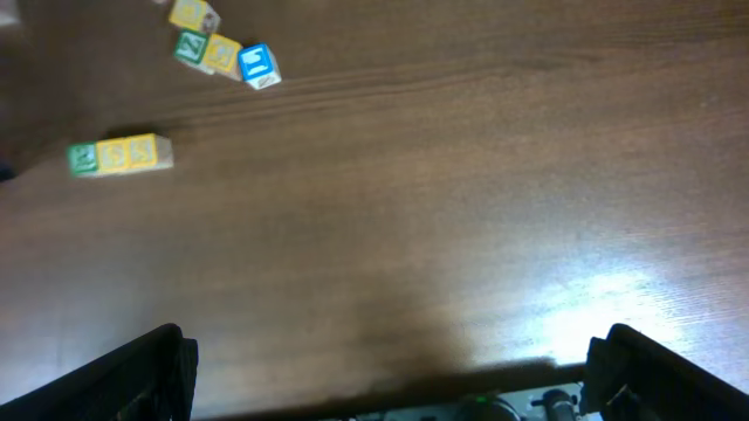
Prompt: What is the distance between the blue-faced cube @ x=259, y=66 and the green cube @ x=191, y=48, measured point to point (inches)?
Response: about 2.8 inches

Prompt: The green cube @ x=191, y=48 — how wide is it in reality (inches)?
Response: about 1.2 inches

Prompt: The blue-faced cube @ x=259, y=66 — how wide is it in reality (inches)?
Response: about 1.4 inches

